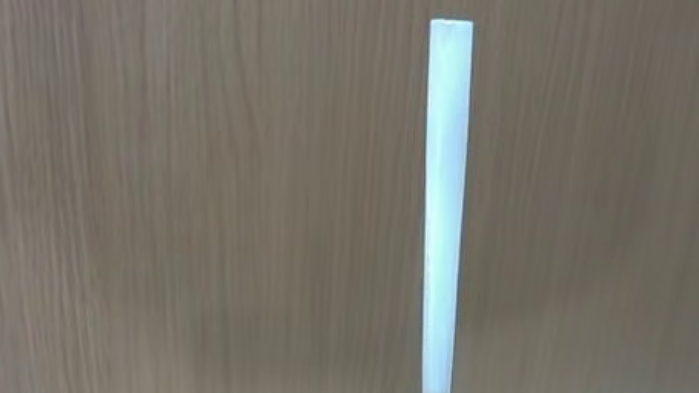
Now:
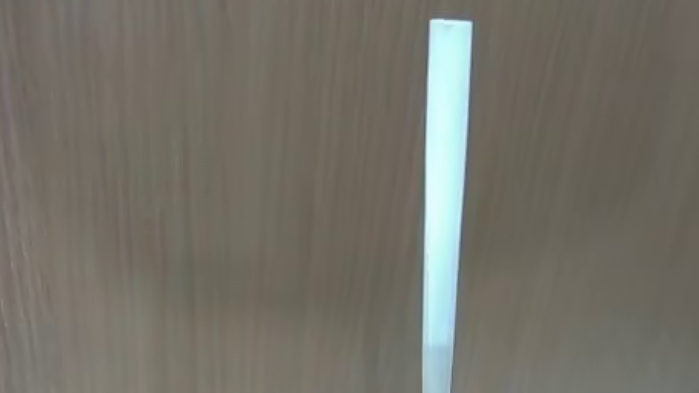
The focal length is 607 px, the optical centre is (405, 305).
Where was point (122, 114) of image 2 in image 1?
[169, 215]
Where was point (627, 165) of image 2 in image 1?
[622, 223]
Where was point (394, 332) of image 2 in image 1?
[408, 386]
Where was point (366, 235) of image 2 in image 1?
[380, 302]
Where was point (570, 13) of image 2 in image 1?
[557, 96]
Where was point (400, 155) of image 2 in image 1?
[407, 231]
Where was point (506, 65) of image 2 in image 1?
[500, 146]
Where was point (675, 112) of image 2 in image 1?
[664, 173]
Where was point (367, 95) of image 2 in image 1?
[377, 183]
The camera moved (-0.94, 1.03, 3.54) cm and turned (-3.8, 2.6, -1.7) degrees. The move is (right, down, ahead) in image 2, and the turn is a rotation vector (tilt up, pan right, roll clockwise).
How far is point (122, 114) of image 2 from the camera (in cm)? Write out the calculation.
Match in image 1: (169, 215)
Lens distortion: small
Without the rotation = (169, 215) rotated by (3.8, -2.6, 1.7) degrees = (137, 164)
Parallax in y = 164 − 114 = 50 px
Pixels from centre = 164 − 305 = -141 px
Depth = (focal length × move down − pixels from centre × move ahead) / parallax = (607 × 1.03 − (-141) × 3.54) / 50 = (625.21 − (-499.14)) / 50 = 1124.35 / 50 = 22.5 cm
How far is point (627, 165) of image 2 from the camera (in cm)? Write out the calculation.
Match in image 1: (622, 223)
Lens distortion: small
Without the rotation = (622, 223) rotated by (3.8, -2.6, 1.7) degrees = (596, 189)
Parallax in x = 596 − 627 = -31 px
Pixels from centre = 596 − 405 = 191 px
Depth = (focal length × move right − pixels from centre × move ahead) / parallax = (607 × (-0.94) − 191 × 3.54) / (-31) = (-570.58 − 676.14) / (-31) = -1246.72 / (-31) = 40.2 cm
